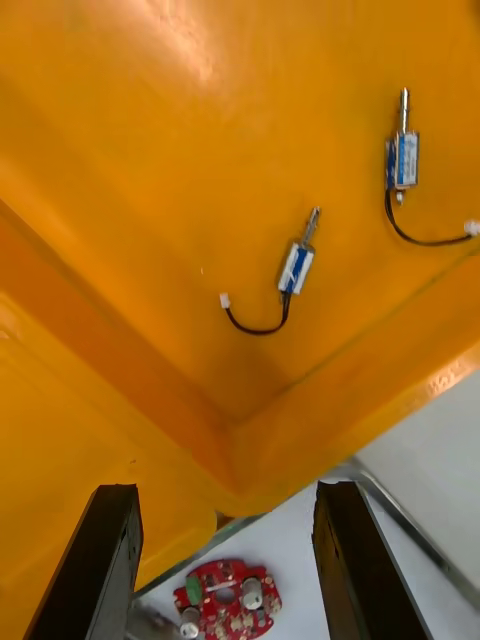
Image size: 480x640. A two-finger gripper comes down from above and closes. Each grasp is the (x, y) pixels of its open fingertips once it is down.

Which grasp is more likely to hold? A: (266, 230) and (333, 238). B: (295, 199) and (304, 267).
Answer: A

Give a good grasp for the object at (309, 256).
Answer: [[263, 260], [318, 276]]

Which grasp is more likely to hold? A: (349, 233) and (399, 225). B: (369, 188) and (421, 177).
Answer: B

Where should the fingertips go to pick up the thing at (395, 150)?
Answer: [[365, 178], [426, 167]]

